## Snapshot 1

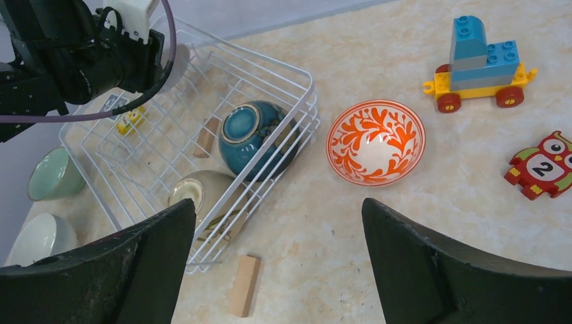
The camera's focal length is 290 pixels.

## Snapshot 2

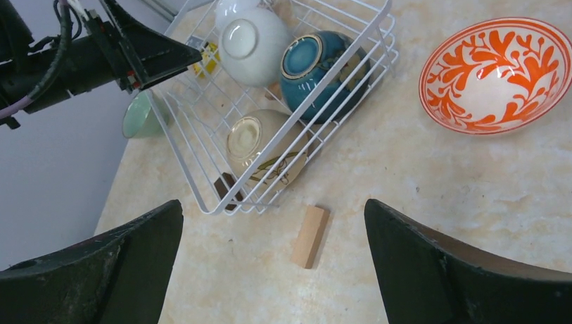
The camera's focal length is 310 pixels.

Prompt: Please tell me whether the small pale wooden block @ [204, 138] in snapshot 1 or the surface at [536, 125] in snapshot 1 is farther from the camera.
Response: the small pale wooden block @ [204, 138] in snapshot 1

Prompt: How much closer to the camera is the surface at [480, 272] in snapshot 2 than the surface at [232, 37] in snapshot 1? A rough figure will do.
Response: 589 millimeters

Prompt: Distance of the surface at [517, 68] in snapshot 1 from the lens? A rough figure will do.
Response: 316 millimeters

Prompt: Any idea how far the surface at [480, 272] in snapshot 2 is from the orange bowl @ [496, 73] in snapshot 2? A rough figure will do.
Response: 315 millimeters

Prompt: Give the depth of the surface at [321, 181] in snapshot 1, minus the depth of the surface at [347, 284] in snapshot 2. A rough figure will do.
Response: 72 millimeters

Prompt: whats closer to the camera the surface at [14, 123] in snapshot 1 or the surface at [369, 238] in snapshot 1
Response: the surface at [369, 238] in snapshot 1

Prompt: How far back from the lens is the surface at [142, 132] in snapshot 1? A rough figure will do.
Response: 626 millimeters

